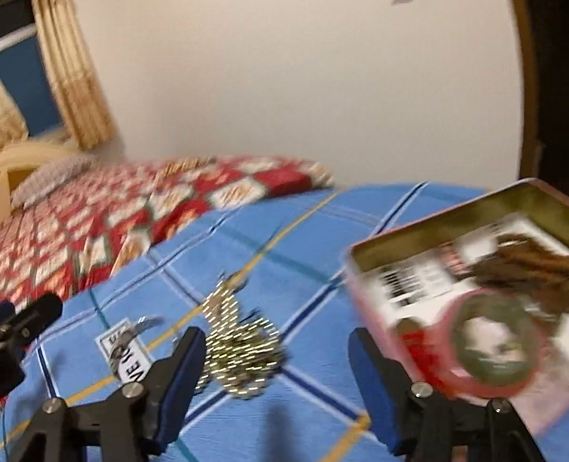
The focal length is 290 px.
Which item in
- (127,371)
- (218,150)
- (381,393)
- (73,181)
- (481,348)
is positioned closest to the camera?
(381,393)

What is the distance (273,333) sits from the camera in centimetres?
18.9

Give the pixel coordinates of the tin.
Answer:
(495, 295)

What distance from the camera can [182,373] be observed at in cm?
7.9

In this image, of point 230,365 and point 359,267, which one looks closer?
point 230,365

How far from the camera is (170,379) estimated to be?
0.239ft

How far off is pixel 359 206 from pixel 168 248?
214 mm

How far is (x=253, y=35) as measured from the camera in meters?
1.262

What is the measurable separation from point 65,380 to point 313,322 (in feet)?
0.700

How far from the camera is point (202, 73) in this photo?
159.5cm

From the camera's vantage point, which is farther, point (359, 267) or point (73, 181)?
point (73, 181)

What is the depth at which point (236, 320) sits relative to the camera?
20.8cm

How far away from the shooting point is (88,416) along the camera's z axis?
5.6 cm

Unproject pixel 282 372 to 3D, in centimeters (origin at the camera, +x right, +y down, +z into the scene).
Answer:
(-0.1, 8.7, 16.6)

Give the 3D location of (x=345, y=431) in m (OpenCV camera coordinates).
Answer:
(0.034, 0.104, 0.124)

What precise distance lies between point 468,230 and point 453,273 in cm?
4.4

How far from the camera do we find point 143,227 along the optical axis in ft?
1.280

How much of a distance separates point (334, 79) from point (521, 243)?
124.8 centimetres
